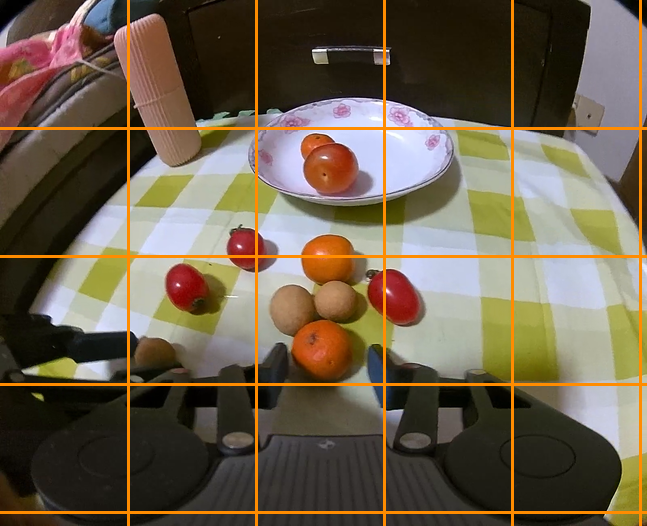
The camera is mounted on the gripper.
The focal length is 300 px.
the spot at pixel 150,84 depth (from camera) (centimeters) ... 22
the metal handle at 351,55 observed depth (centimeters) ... 27
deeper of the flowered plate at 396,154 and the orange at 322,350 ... flowered plate
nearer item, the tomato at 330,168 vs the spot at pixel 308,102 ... tomato at 330,168
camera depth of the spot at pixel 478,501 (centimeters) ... 4
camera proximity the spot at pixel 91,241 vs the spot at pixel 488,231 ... spot at pixel 488,231
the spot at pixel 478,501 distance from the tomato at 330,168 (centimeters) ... 22
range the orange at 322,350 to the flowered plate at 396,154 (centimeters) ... 21
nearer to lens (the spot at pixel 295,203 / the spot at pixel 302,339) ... spot at pixel 302,339
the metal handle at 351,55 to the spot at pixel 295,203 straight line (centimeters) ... 20
